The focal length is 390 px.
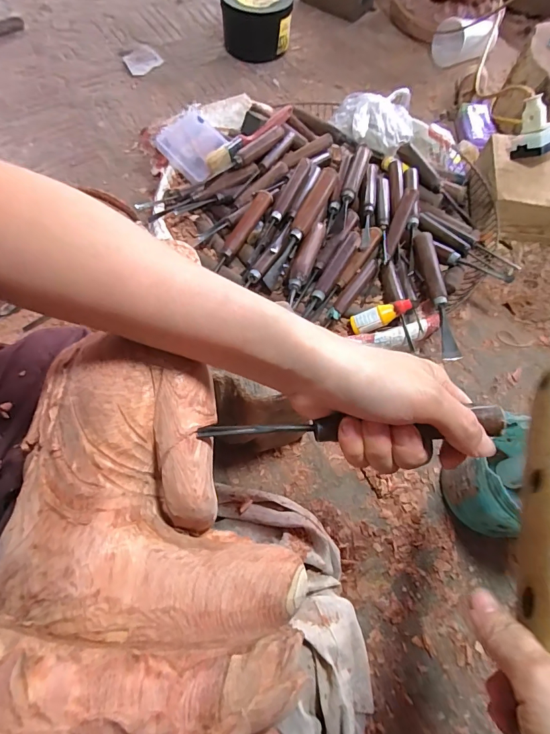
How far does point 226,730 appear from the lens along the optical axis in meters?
0.180

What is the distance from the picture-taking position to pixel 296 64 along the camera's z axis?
84.7 cm

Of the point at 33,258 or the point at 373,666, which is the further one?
the point at 373,666

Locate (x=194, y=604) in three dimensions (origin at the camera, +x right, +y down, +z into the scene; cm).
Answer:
(-4.4, 12.8, 21.2)

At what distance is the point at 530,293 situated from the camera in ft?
1.868

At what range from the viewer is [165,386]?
0.235 meters

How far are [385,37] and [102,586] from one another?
114.8cm

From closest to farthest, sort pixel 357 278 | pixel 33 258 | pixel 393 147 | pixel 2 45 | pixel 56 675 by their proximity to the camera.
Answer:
1. pixel 56 675
2. pixel 33 258
3. pixel 357 278
4. pixel 393 147
5. pixel 2 45

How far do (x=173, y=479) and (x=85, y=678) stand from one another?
0.302 feet

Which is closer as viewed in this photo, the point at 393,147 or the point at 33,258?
the point at 33,258

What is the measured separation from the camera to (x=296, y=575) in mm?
262

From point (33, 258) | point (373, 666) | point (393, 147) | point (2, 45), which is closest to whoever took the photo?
point (33, 258)

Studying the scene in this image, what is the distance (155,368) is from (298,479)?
0.897 ft

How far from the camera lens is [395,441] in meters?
0.217

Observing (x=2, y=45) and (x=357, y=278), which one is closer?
(x=357, y=278)

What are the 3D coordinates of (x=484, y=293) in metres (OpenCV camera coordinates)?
(0.303, -0.106, 0.571)

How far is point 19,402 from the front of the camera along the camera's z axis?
362 millimetres

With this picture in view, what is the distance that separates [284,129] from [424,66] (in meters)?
0.442

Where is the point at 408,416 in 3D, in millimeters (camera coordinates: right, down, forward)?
(67, 25, 200)

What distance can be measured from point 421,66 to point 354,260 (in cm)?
61.1

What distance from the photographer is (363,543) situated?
1.393 ft

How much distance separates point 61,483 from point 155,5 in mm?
1180

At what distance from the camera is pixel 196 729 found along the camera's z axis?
0.578 ft
